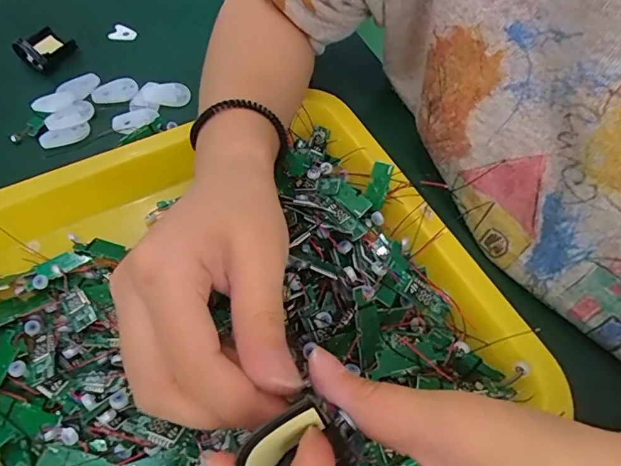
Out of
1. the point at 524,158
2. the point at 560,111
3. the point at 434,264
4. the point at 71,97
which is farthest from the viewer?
the point at 71,97

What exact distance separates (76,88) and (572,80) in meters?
0.334

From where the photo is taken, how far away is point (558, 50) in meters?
0.208

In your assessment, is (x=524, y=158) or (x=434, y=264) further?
(x=434, y=264)

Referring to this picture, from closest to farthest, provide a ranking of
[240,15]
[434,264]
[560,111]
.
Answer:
[560,111] < [434,264] < [240,15]

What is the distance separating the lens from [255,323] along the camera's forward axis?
0.518ft

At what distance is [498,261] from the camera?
299mm

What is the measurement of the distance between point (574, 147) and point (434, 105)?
81mm

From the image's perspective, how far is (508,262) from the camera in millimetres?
293

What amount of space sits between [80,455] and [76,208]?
5.81 inches

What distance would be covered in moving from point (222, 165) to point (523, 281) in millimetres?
195

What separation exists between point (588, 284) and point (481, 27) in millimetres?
143

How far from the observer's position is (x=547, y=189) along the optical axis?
24.7 centimetres

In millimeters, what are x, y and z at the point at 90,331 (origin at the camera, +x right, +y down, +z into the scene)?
(-116, 52, 241)

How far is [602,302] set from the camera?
0.849ft

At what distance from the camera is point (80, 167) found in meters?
0.284

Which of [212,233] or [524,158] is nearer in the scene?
[212,233]

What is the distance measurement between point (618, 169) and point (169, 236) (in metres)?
0.191

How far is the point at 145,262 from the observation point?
0.503 ft

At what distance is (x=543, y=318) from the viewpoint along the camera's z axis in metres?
0.287

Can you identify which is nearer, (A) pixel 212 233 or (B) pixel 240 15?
(A) pixel 212 233

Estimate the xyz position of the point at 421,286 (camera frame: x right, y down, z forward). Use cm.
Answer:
(5.9, 2.8, 26.1)

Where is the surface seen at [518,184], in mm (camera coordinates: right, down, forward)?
(110, -26, 259)
